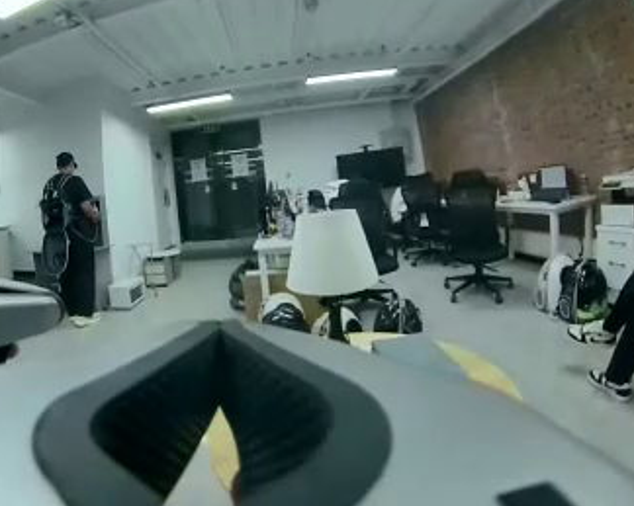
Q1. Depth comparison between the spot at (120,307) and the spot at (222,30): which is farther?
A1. spot at (120,307)

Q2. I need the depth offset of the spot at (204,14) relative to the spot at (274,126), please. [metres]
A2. -3.03

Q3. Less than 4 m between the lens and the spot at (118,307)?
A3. Yes

